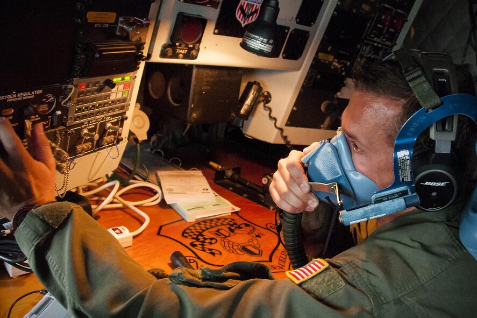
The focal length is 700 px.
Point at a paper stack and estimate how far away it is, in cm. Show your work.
Position in the image: (192, 195)
Edge pixels: (157, 174), (229, 214)
Apparent span = sqrt((229 - 157)**2 + (214 - 174)**2) = 82 px
True span ~ 16.8 cm
Depth = focal length * true span / apparent span = 700 * 16.8 / 82 = 143.4 cm
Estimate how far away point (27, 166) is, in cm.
104.7
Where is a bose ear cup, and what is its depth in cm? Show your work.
Position in the image: (435, 180)
Edge pixels: (429, 150), (440, 209)
Apparent span = sqrt((440 - 429)**2 + (209 - 150)**2) = 60 px
True span ~ 8.4 cm
Depth = focal length * true span / apparent span = 700 * 8.4 / 60 = 98.0 cm
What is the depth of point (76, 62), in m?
1.113
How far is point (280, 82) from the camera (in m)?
1.600
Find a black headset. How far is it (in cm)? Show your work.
Position in the image: (442, 132)
Edge pixels: (426, 53), (441, 208)
Apparent span = sqrt((441 - 426)**2 + (208 - 53)**2) = 156 px
True span ~ 22.0 cm
Depth = focal length * true span / apparent span = 700 * 22.0 / 156 = 98.7 cm
